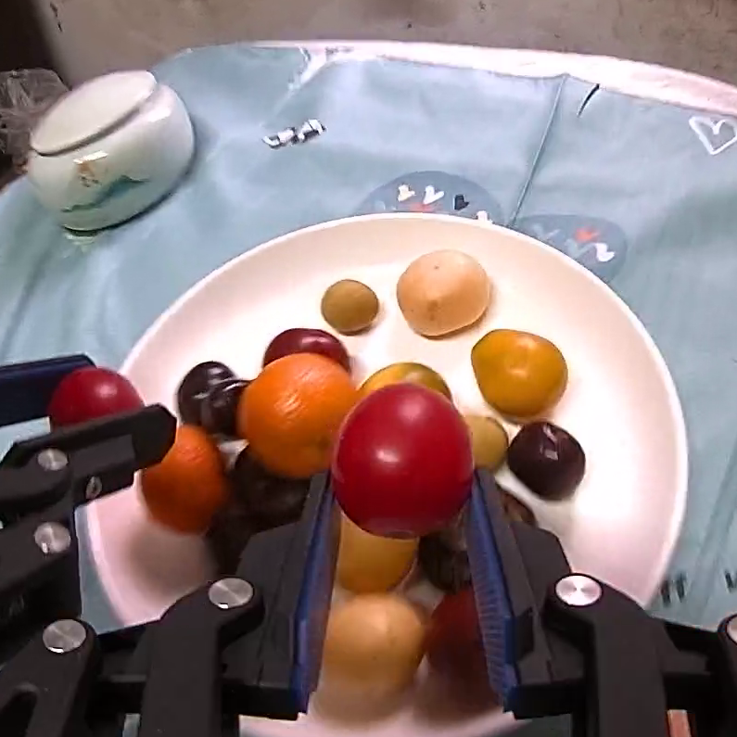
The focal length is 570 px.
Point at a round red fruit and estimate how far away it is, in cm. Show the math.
Pixel: (400, 456)
Edge pixels: (391, 385), (410, 536)
Size in pixels = sqrt((410 - 391)**2 + (536 - 385)**2) = 152 px
True size ~ 3.1 cm
Distance = focal length * true size / size in pixels = 570 * 3.1 / 152 = 11.6 cm
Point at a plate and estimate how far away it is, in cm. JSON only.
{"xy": [616, 527], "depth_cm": 20.2}
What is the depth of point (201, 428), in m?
0.221
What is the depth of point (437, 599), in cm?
19.5
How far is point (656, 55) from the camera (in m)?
0.806
